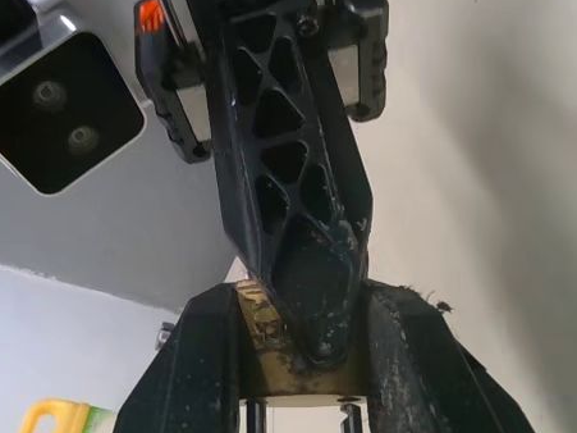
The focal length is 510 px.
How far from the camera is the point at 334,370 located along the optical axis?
8.4 cm

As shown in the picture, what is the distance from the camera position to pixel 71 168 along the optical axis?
0.507 feet

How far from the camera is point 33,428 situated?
0.55 meters

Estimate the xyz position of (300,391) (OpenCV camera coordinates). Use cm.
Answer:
(0.2, 3.0, 8.4)

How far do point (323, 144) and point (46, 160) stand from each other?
0.308ft

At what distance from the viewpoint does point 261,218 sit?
9.5 centimetres

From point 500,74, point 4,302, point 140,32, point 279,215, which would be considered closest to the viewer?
point 279,215

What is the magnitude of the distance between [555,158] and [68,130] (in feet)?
0.56

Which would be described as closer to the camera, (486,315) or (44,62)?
(44,62)

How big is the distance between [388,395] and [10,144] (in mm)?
125

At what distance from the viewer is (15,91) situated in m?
0.14

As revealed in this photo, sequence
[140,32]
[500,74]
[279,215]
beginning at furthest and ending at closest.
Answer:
[500,74] → [140,32] → [279,215]

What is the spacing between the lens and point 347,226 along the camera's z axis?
94 mm

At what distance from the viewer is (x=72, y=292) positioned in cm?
80.2

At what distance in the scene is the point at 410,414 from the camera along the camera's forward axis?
0.220 feet

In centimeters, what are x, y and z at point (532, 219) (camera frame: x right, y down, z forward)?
(9.1, 0.1, 19.5)

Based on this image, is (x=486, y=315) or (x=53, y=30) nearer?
(x=53, y=30)

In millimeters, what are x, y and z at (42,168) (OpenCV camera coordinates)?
(-75, -15, 150)

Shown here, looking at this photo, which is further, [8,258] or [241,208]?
[8,258]

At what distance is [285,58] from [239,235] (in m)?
0.04

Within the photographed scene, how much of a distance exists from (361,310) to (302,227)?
0.061 ft

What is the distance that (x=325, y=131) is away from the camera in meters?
0.10

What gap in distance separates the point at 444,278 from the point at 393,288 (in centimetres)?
15.7
